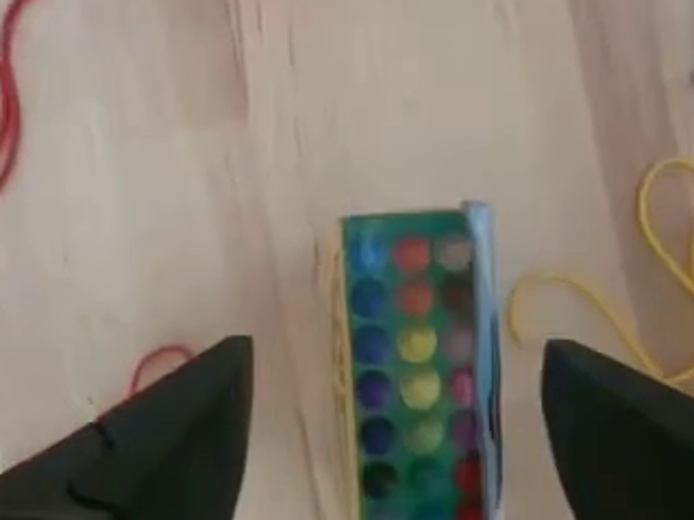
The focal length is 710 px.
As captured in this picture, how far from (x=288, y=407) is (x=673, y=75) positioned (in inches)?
6.61

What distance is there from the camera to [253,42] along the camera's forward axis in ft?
0.734

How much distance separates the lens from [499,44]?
9.06 inches

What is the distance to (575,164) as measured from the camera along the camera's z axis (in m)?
0.230

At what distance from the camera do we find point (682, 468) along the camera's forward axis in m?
0.071

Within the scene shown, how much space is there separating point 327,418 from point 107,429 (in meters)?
0.153

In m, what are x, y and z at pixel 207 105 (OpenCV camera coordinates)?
(-0.044, -0.049, 0.222)

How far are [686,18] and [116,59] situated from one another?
18.9 centimetres

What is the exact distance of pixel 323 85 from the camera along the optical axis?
225mm

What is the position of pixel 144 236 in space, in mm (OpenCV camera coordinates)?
(-63, -8, 219)

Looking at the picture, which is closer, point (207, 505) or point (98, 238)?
point (207, 505)

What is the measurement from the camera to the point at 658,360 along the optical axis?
23.0 centimetres

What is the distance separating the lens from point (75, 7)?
220 millimetres

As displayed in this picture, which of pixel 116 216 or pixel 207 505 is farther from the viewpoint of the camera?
pixel 116 216

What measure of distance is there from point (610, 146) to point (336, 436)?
130 millimetres

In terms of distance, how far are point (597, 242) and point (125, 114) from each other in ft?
0.515

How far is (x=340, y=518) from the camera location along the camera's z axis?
220 mm

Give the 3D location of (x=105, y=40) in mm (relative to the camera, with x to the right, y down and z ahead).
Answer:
(-76, -69, 220)

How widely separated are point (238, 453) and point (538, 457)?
0.506ft

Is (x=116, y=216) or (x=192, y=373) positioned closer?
(x=192, y=373)

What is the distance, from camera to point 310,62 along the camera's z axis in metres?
0.225
